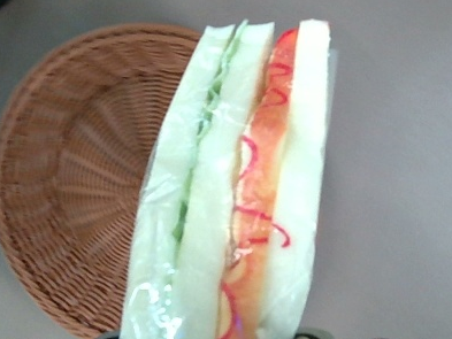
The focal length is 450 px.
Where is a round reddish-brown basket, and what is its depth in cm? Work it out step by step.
Location: (82, 120)
Edges: (37, 302), (114, 26)
Apparent size = sqrt((114 - 37)**2 + (302 - 26)**2) = 287 px
Actual size ~ 26.3 cm
Distance = focal length * actual size / apparent size = 450 * 26.3 / 287 = 41.2 cm
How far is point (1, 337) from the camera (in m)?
0.481
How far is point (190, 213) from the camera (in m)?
0.119
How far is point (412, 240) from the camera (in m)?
0.410
